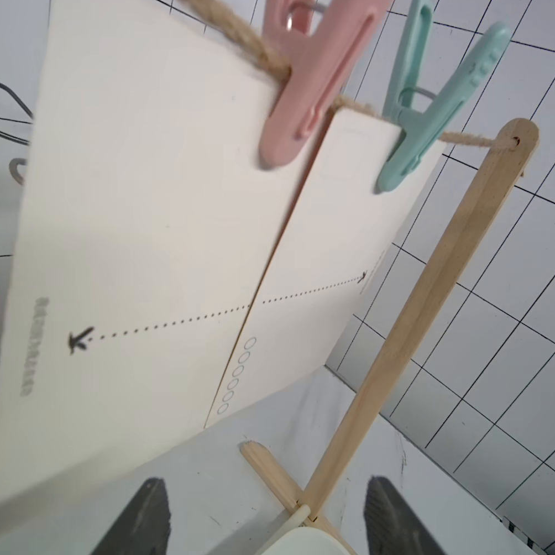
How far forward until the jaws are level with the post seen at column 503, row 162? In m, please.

0.223 m

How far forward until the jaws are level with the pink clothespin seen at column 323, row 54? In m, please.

0.035 m

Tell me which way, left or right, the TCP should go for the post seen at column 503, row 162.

right

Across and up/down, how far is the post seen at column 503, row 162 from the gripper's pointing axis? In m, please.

right 0.183 m / up 0.038 m

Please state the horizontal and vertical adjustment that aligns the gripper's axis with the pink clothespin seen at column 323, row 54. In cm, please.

right 1.5 cm / up 9.3 cm

